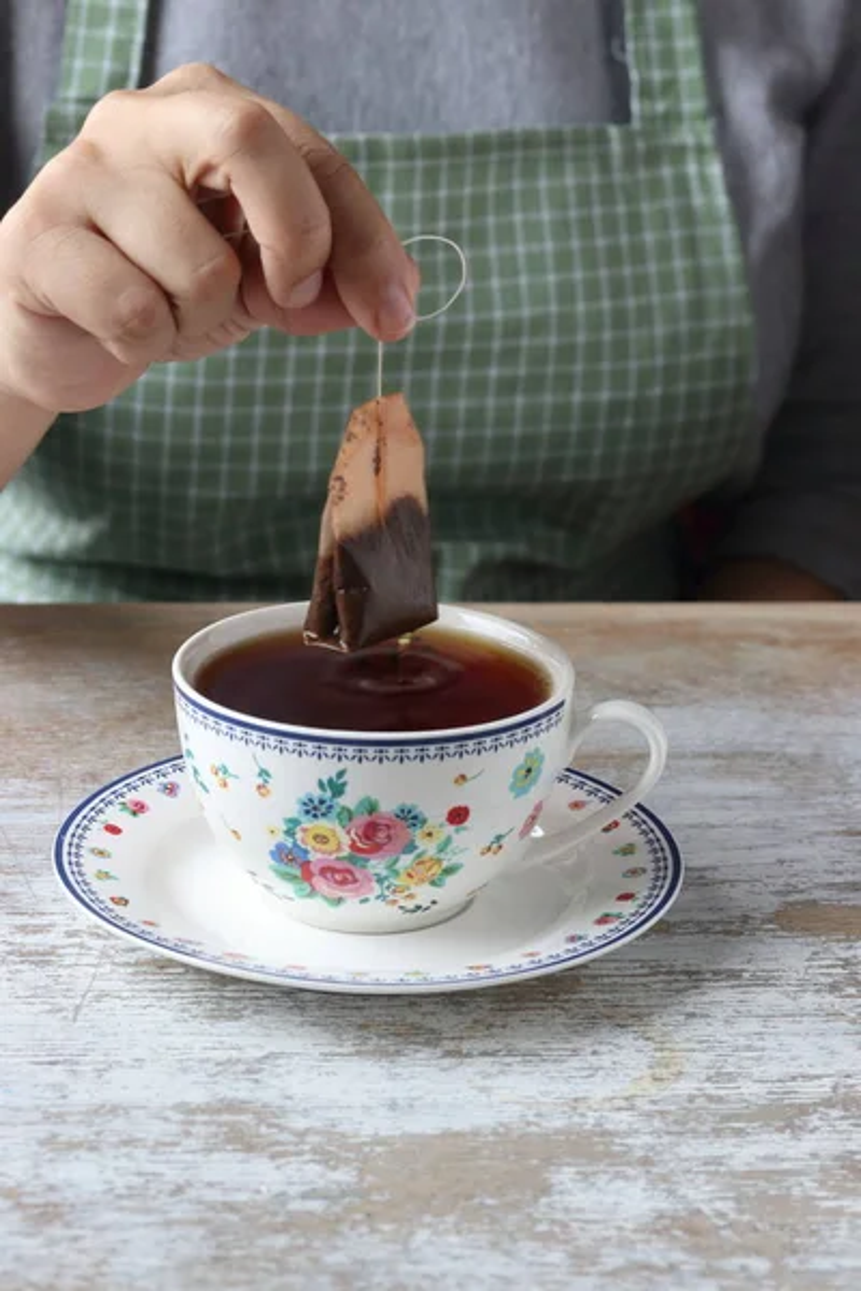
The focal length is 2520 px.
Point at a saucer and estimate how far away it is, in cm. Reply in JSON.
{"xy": [252, 934], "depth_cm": 60.2}
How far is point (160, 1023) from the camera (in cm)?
57.2
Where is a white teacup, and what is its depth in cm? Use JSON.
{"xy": [388, 790], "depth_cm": 58.7}
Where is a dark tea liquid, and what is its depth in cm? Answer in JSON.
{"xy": [375, 681], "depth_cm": 62.8}
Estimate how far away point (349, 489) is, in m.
0.65
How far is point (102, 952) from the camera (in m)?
0.60
